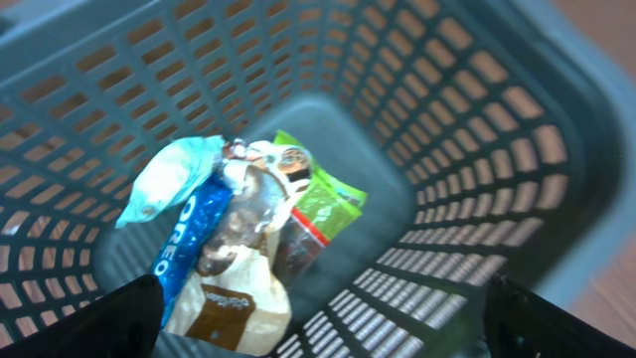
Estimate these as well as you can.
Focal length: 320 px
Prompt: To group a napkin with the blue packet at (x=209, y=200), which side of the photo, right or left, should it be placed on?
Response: left

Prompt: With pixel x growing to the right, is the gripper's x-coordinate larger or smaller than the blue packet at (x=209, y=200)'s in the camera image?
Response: larger

